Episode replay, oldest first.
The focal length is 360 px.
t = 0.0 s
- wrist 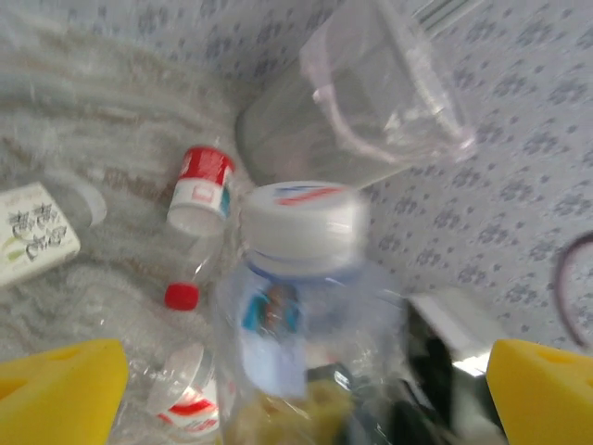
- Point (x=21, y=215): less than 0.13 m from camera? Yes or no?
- No
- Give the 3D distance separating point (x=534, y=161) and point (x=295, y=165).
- Roughly 0.418 m
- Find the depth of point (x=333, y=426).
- Roughly 0.164 m
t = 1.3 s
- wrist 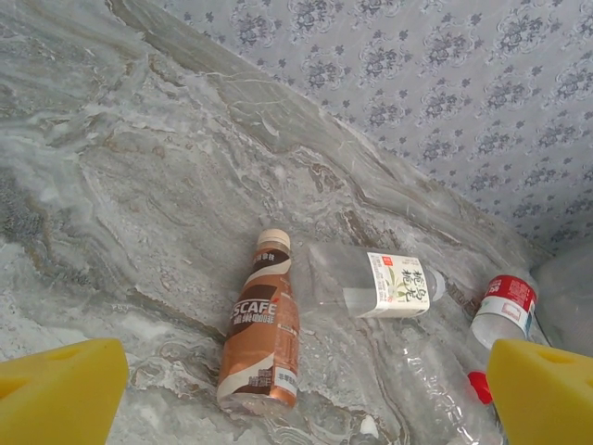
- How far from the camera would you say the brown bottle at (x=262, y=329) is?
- Roughly 0.276 m
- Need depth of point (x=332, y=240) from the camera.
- Roughly 0.435 m
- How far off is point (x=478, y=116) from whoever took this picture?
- Roughly 0.549 m
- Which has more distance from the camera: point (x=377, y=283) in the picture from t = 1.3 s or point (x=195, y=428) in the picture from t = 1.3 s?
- Point (x=377, y=283) in the picture from t = 1.3 s
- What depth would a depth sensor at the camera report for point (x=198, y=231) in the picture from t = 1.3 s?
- Roughly 0.351 m
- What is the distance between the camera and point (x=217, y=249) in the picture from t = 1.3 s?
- Roughly 0.352 m
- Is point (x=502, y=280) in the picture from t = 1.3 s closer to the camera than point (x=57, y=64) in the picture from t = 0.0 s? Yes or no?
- No
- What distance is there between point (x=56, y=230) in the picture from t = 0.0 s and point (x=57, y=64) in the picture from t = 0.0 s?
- Roughly 0.222 m
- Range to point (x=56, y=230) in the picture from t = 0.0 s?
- Roughly 0.280 m
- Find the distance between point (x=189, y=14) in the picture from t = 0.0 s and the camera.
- Roughly 0.498 m
